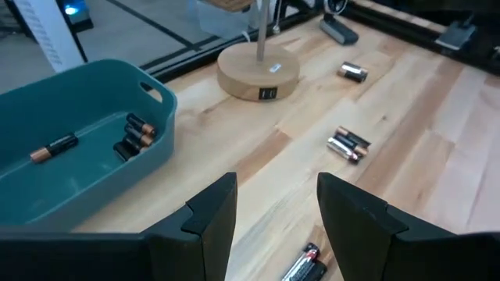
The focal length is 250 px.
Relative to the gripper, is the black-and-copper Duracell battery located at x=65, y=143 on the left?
Yes
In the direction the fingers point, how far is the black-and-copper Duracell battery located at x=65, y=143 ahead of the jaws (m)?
That'd be 0.186 metres.
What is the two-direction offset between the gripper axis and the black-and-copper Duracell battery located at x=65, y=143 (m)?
The gripper should go 0.236 metres left and 0.048 metres down.
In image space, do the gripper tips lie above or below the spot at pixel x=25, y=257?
The gripper tips appear above the spot at pixel x=25, y=257 in the image.
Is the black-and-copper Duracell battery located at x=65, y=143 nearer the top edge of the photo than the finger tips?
Yes.
